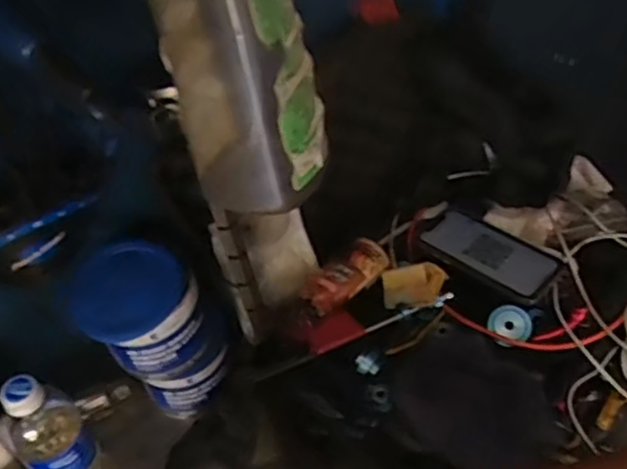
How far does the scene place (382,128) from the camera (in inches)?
29.13

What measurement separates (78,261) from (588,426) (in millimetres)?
512

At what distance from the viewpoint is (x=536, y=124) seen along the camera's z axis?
0.72m

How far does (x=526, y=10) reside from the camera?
704mm

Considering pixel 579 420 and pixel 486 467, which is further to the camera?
pixel 579 420

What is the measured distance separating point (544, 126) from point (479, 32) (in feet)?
0.45

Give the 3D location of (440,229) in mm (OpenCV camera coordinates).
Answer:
(144, -5, 754)

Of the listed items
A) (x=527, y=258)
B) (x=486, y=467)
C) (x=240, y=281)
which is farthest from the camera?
(x=527, y=258)

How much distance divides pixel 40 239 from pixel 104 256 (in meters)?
0.08

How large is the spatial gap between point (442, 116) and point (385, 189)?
0.342ft

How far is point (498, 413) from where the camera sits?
578 mm

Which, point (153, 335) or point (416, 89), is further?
point (416, 89)

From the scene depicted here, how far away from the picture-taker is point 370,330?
0.69 metres

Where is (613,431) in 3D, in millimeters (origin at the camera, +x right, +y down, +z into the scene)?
(294, 194, 651)

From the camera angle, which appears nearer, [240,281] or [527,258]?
[240,281]

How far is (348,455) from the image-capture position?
61.8 centimetres

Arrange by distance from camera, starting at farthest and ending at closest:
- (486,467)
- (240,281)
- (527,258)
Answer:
(527,258)
(240,281)
(486,467)

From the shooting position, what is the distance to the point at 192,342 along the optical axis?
0.64 meters

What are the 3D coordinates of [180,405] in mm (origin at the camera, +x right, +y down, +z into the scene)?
(-140, 179, 694)

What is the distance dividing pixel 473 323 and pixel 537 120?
23.4 centimetres

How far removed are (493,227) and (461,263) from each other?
0.220 feet

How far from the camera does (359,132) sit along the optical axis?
2.403ft

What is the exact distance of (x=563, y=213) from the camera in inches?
29.03
